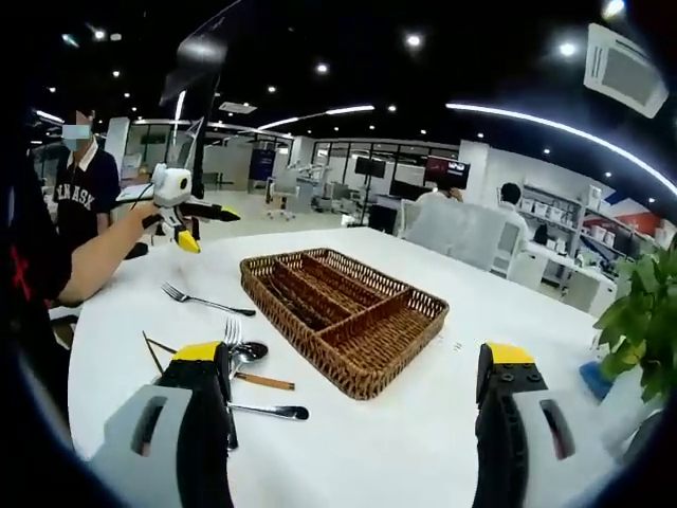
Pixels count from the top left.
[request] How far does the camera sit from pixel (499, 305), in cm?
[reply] 52.0 cm
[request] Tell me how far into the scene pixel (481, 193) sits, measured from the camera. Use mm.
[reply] 4471 mm
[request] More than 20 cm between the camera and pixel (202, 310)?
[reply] Yes
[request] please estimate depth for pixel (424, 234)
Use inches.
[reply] 41.9 in
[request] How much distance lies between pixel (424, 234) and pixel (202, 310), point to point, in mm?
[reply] 988 mm
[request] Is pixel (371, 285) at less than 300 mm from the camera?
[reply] No
